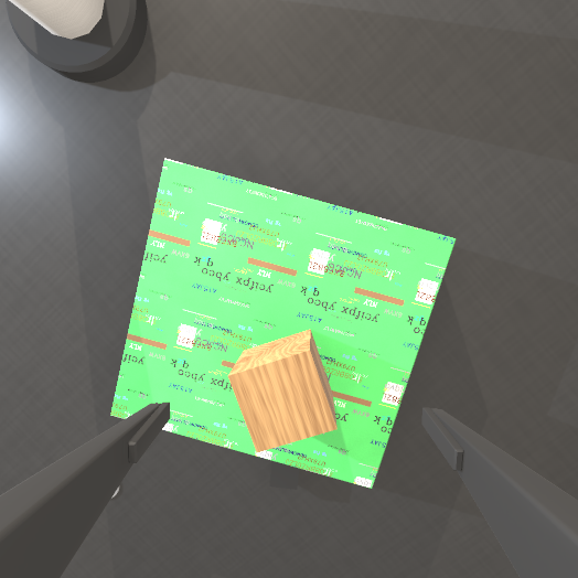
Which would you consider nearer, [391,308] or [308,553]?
[391,308]

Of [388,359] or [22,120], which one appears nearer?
[388,359]

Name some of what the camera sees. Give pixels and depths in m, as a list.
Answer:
- block (284,392): 0.199 m
- box (268,289): 0.239 m

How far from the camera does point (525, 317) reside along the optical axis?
28.0 centimetres

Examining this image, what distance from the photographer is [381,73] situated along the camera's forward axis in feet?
0.868

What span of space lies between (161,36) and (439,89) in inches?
7.90

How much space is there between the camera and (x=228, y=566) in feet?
1.066

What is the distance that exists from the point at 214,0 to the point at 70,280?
0.761 ft

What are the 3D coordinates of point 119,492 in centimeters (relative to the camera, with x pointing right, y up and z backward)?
(-14.4, -17.4, -32.2)

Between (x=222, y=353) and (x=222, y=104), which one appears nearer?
(x=222, y=353)

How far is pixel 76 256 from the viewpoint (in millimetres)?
296

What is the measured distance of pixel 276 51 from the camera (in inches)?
10.52

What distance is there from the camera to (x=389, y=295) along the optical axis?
23.4cm

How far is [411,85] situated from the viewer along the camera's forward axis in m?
0.264

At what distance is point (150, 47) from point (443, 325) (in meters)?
0.297

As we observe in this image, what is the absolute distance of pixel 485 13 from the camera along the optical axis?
0.255m

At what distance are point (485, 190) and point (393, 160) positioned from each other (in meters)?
0.071

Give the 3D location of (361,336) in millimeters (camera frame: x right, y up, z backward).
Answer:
(47, -31, -239)
